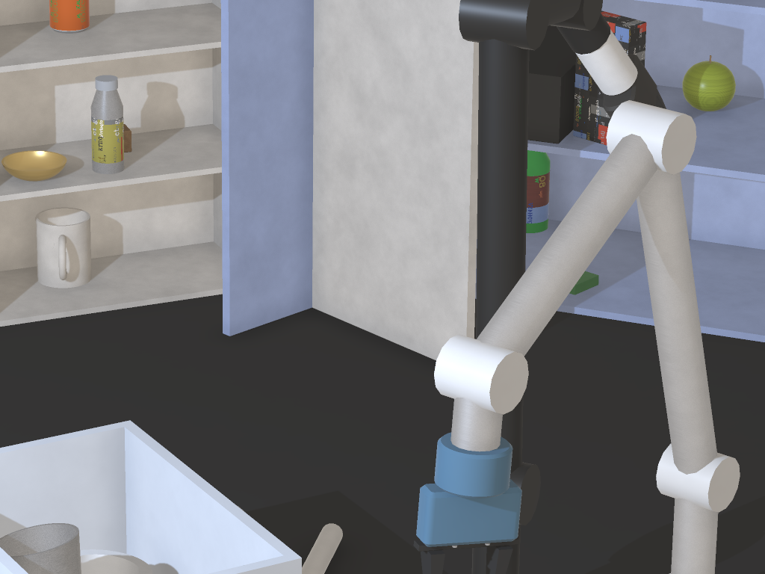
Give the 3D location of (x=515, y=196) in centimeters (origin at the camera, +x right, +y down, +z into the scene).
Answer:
(13.5, -9.2, 321.9)

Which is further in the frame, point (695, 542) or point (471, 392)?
point (695, 542)

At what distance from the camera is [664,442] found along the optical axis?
3902 millimetres

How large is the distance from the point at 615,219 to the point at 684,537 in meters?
0.46

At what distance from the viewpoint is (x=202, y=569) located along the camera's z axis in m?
3.27

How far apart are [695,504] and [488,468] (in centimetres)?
44.1

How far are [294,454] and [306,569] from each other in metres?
0.36

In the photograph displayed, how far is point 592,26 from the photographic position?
11.698 feet

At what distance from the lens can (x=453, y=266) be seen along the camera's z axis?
4.06m

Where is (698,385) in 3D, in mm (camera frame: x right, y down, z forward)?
(330, 103, 3320)

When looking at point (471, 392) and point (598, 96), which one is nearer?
point (471, 392)

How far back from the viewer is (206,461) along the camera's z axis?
12.567ft

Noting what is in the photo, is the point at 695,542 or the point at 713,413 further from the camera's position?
the point at 713,413

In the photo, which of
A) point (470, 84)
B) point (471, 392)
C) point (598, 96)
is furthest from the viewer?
point (598, 96)

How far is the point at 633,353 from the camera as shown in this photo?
4.17m

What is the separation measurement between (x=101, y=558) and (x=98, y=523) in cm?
7.6

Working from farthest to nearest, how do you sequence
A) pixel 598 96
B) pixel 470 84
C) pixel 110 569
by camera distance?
pixel 598 96
pixel 470 84
pixel 110 569

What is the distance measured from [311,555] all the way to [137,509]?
0.807 feet

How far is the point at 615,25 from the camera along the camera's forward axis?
416.8 centimetres

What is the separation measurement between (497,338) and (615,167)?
229 mm

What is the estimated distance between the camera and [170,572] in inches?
131.45

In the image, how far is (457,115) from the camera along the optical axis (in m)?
3.98

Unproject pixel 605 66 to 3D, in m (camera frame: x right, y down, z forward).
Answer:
(0.254, -0.251, 3.615)
